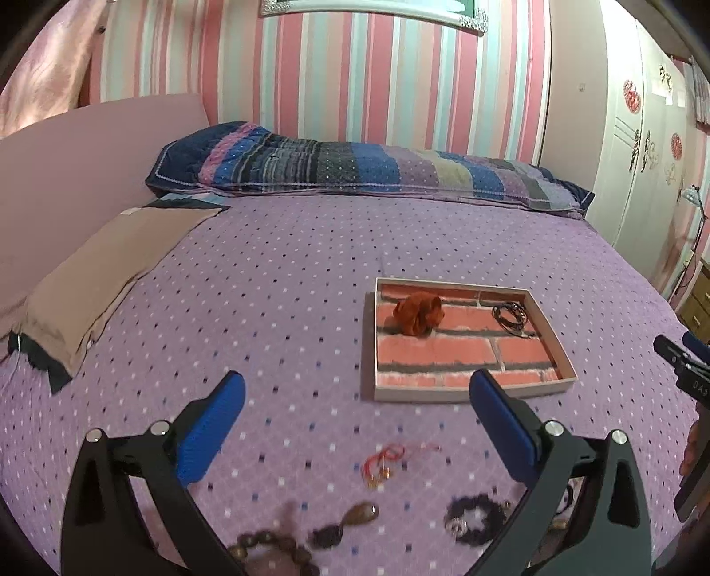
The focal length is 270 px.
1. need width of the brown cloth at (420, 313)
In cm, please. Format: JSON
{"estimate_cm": 7.9}
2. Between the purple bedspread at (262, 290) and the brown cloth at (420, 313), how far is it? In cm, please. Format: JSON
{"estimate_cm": 30.4}
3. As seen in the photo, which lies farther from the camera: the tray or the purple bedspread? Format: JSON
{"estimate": "purple bedspread"}
